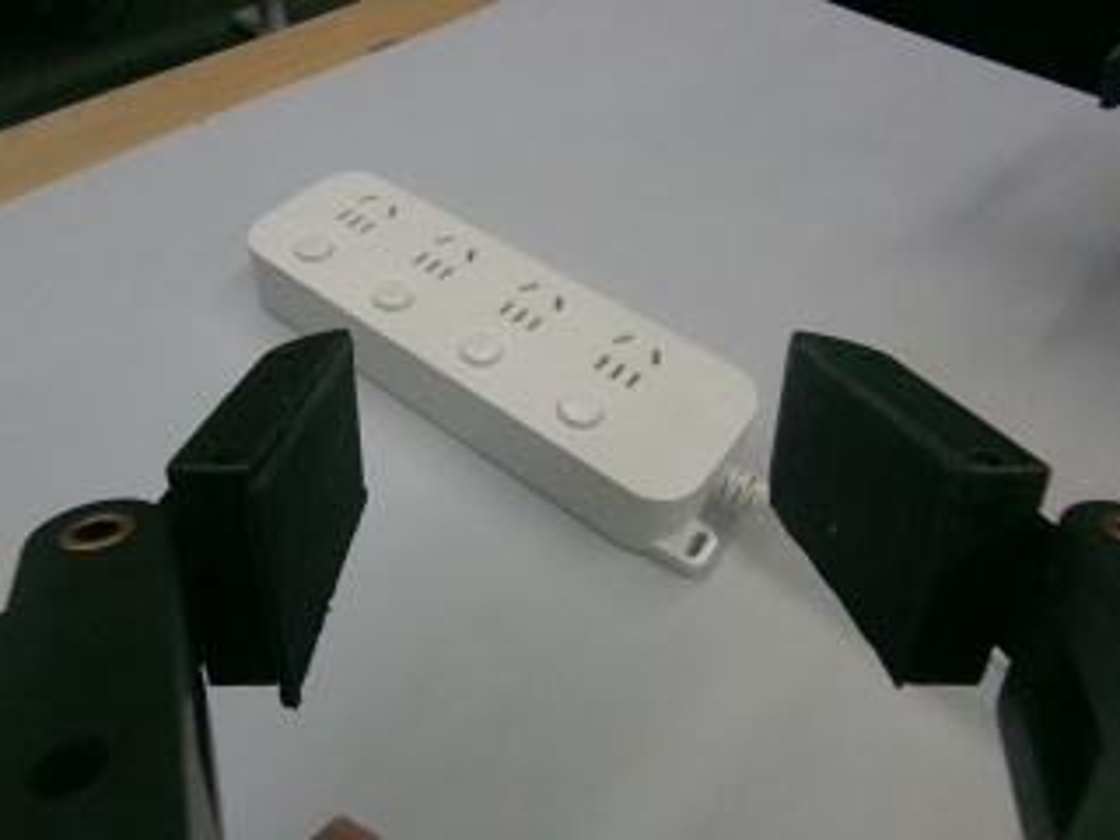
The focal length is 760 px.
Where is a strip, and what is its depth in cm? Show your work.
Pixel: (502, 330)
Edge pixels: (465, 440), (559, 271)
Apparent size = √((559 - 465)² + (440 - 271)²) = 193 px
True size ≈ 7.4 cm
Distance from the camera = focal length × true size / apparent size = 760 × 7.4 / 193 = 29.1 cm
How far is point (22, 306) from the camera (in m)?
0.314
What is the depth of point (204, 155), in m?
0.382
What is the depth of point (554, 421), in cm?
24.4
